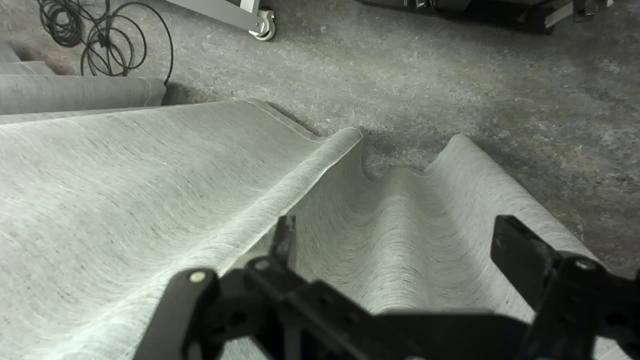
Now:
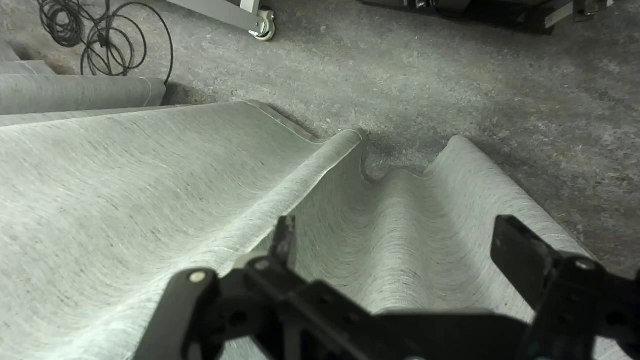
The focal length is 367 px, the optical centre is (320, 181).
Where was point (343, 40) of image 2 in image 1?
[343, 40]
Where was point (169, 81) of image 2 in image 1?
[169, 81]
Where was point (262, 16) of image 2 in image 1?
[262, 16]
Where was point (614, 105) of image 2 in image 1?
[614, 105]
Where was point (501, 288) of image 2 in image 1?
[502, 286]
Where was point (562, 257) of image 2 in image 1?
on the gripper
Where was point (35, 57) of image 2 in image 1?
[35, 57]
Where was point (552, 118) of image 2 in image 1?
[552, 118]
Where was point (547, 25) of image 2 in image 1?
[547, 25]
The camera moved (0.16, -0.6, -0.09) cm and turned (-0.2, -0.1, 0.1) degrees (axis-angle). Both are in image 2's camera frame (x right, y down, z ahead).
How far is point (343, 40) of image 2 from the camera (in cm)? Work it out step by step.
Same point in image 1: (343, 40)
Lens distortion: small
With the camera's turn undone = (343, 40) rotated by (0.2, 0.1, -0.1) degrees = (343, 38)
Shift in y = 38 - 40 = -2 px, too small to triangulate
Estimated depth ~ 143.0 cm
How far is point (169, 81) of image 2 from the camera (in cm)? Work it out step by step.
Same point in image 1: (169, 81)
Lens distortion: small
With the camera's turn undone = (169, 81) rotated by (0.2, 0.1, -0.1) degrees = (169, 80)
Shift in y = 80 - 81 = -1 px, too small to triangulate
Estimated depth ~ 166.8 cm
